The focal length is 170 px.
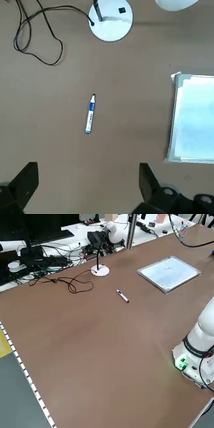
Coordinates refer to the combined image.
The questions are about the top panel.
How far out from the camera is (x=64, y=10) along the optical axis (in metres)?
0.553

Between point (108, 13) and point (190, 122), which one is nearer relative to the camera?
point (108, 13)

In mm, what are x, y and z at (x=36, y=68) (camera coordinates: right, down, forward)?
(-238, -131, 570)

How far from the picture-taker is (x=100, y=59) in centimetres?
57.0

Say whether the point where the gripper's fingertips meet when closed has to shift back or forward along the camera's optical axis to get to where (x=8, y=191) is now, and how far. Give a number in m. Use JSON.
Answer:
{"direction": "back", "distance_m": 0.061}

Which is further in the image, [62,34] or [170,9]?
[62,34]

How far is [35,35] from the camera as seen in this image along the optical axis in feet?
1.835

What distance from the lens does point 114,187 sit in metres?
0.613

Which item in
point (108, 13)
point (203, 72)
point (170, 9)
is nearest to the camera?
point (170, 9)

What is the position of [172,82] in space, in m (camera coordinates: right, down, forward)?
(0.216, -0.081, 0.581)

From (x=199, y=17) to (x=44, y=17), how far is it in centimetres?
49.3

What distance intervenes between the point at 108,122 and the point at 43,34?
0.366 meters

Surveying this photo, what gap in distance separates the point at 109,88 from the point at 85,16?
24.6cm

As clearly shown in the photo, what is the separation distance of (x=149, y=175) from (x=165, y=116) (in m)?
0.505

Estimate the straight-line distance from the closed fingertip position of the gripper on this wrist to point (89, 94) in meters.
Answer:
0.439

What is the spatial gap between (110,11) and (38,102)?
37.9 cm

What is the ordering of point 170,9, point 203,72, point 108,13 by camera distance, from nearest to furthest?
1. point 170,9
2. point 108,13
3. point 203,72

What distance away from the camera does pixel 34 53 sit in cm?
56.5

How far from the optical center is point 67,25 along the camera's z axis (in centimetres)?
55.7

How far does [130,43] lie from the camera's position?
1.856 feet

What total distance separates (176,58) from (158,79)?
0.087m

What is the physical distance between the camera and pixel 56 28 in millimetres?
558

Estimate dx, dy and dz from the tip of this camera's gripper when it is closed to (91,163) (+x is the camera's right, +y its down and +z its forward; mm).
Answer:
(-40, 146, 450)

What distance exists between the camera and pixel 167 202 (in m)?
0.087

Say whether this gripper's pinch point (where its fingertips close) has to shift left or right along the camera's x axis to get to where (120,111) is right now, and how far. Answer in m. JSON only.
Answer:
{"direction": "right", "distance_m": 0.059}

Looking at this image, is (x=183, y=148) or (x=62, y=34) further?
(x=183, y=148)

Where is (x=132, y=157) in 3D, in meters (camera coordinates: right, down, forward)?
(0.087, 0.175, 0.604)
